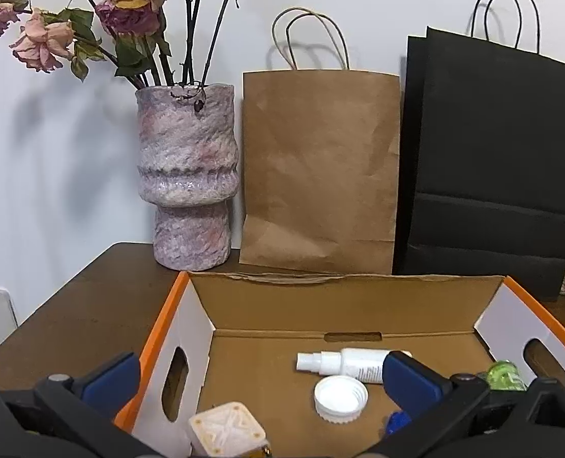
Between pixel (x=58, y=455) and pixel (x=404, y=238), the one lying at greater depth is pixel (x=404, y=238).
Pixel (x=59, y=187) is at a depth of 59.9 centimeters.
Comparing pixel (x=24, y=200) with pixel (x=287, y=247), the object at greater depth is pixel (x=24, y=200).
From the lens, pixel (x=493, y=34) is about 45.2 centimeters away.
